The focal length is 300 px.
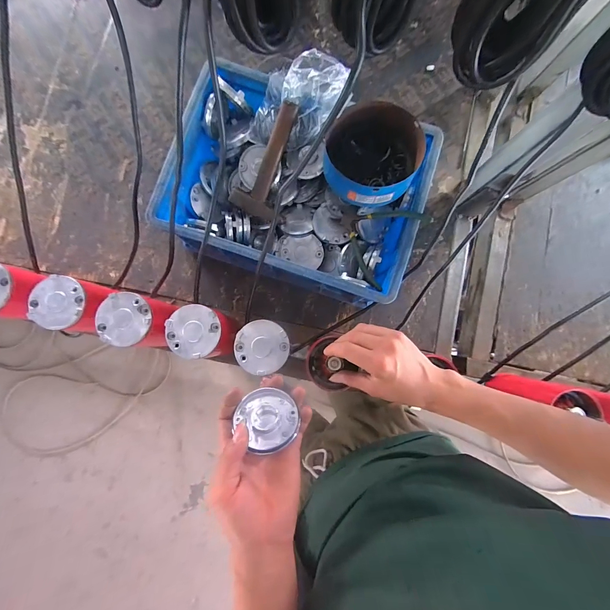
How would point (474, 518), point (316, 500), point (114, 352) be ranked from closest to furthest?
point (474, 518), point (316, 500), point (114, 352)

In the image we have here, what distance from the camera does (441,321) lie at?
59.0 centimetres

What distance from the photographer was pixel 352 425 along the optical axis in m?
0.51

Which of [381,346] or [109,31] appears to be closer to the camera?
[381,346]

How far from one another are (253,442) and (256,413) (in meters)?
0.03

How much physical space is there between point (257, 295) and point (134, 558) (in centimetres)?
166.6

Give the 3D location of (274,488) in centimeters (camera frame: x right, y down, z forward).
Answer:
(-3.1, 18.8, 30.2)

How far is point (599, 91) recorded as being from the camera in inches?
9.69

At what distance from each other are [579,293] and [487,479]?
512mm

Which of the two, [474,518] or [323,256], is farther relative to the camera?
[323,256]

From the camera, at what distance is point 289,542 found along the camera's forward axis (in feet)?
0.94

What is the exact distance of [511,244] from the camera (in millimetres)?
614

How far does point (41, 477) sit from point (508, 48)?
2.11 meters

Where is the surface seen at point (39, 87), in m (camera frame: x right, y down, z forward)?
(-0.567, -0.464, 0.631)

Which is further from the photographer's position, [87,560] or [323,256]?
[87,560]

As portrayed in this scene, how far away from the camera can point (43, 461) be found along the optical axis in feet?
4.56

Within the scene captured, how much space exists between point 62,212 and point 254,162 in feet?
1.40

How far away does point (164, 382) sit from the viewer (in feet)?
4.50

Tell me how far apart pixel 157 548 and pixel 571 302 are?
2.00m

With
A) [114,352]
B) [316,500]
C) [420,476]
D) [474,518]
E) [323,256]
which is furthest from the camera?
[114,352]

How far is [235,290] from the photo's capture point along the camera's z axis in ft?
1.93

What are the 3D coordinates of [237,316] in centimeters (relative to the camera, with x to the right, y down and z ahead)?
(-13.3, 2.3, 58.3)

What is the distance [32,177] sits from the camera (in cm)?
61.5
